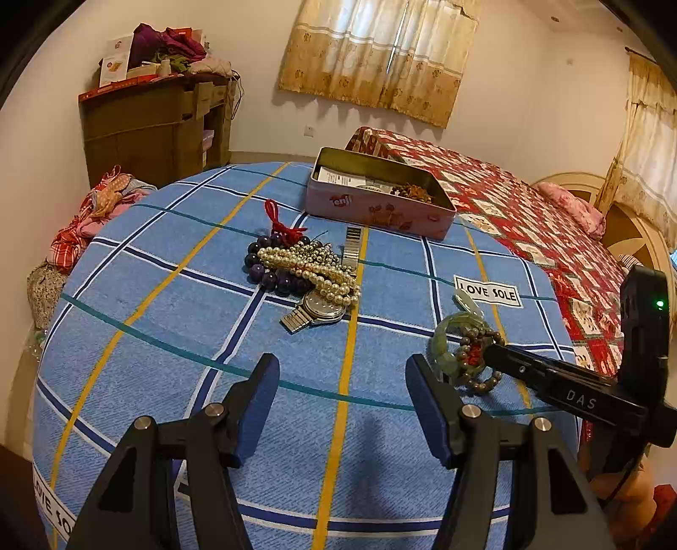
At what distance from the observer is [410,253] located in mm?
295

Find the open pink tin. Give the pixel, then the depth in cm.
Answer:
(372, 211), 31.3 cm

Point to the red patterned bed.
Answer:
(529,202)

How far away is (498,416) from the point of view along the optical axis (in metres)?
0.153

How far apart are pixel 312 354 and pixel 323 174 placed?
32.4 cm

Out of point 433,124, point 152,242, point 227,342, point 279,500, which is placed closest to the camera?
point 279,500

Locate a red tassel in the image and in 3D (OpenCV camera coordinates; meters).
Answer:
(278, 226), at (-0.063, -0.064, 0.248)

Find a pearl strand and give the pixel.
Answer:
(309, 270)

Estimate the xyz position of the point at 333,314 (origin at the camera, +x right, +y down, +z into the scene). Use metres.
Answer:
(-0.006, 0.017, 0.198)

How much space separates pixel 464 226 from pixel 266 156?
2080 millimetres

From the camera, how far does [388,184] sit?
0.429m

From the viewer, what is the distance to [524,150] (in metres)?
1.891

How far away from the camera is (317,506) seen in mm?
97

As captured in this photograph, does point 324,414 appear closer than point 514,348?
Yes

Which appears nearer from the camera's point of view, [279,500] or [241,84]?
[279,500]

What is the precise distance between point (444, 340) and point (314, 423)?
119mm

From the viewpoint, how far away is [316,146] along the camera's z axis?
1984 millimetres

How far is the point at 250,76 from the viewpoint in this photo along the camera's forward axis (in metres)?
1.415

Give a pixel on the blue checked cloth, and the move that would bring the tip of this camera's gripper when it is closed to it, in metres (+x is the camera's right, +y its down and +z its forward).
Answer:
(169, 304), offset (-0.130, -0.025, 0.036)

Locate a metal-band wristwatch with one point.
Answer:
(322, 304)

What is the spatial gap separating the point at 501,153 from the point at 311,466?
9.925 ft

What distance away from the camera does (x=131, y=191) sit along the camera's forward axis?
77.5cm

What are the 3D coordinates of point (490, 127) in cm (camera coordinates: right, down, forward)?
(147.4, -162.7, 187.6)
